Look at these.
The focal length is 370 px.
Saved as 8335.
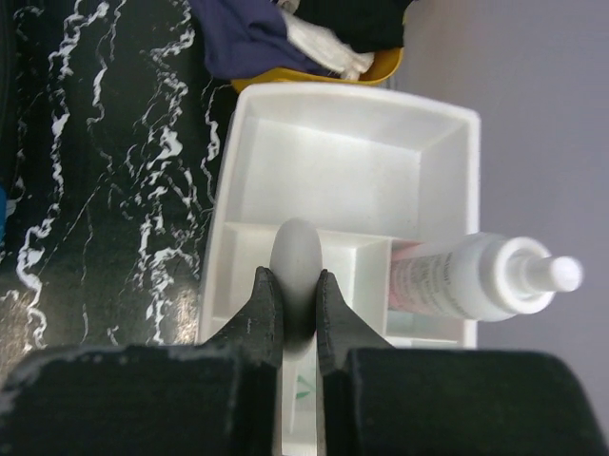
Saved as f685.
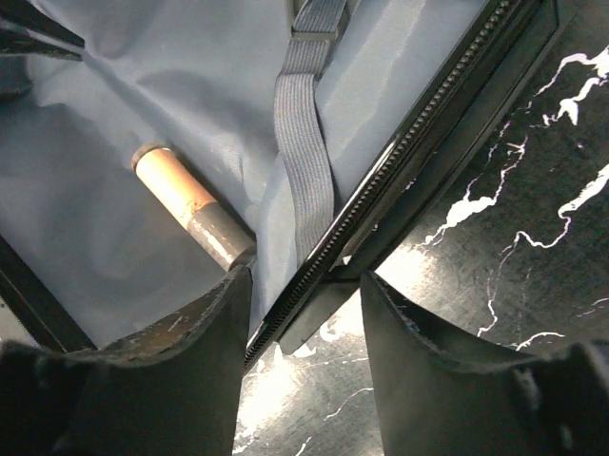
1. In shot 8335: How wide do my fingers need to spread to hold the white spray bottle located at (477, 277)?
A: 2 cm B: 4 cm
B
